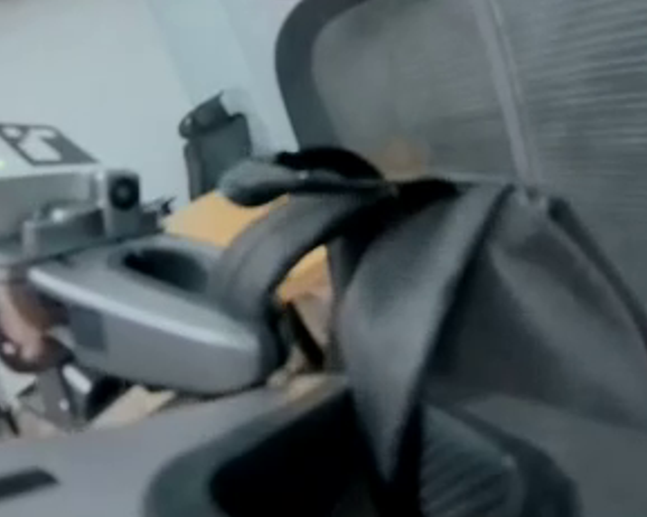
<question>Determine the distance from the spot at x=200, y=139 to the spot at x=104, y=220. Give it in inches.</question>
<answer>71.5</answer>
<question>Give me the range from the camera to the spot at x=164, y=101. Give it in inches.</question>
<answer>83.2</answer>
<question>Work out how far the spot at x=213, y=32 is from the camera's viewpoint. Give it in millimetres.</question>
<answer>1358</answer>
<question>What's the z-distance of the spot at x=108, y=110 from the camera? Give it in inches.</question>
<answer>77.1</answer>
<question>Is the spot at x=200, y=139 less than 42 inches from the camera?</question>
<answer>no</answer>
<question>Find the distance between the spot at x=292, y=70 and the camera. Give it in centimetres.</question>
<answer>34.3</answer>
